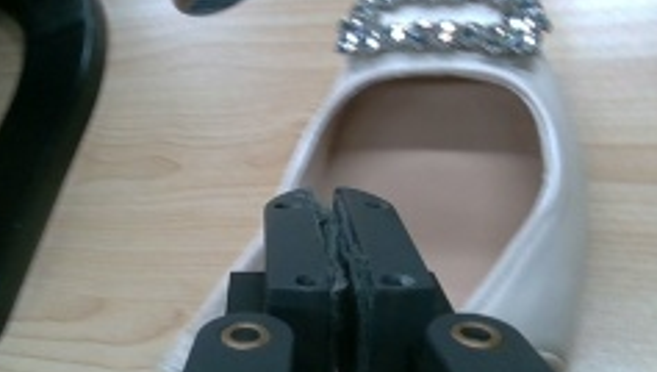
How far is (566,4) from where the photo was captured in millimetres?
222

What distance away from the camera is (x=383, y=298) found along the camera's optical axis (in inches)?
3.14

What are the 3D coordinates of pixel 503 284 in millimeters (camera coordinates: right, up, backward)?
(39, -22, -139)

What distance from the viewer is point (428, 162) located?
0.188 m

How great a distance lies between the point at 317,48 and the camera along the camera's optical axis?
0.802 feet

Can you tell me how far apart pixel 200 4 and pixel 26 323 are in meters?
0.165

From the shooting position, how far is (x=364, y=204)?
0.121 meters

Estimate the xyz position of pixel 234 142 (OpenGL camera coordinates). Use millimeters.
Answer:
(-36, 16, -230)

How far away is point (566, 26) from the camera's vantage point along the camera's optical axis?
21.7cm

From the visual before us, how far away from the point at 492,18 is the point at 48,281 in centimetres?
17.8

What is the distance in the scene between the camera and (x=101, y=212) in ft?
0.755

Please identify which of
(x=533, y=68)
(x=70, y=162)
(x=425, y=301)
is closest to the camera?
(x=425, y=301)

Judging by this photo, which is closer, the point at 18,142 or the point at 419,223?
the point at 419,223

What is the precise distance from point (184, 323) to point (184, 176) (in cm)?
6.0

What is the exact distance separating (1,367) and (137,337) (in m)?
0.056

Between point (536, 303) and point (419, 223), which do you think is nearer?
point (536, 303)

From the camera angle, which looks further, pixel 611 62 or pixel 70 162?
pixel 70 162

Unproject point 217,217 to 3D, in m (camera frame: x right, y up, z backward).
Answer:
(-0.040, -0.012, -0.214)

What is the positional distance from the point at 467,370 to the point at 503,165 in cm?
12.0

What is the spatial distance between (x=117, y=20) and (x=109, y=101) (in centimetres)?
5.2

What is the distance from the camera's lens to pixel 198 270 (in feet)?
0.673

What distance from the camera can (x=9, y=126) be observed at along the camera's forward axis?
25.4 centimetres

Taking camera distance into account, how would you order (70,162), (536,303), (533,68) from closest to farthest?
1. (536,303)
2. (533,68)
3. (70,162)
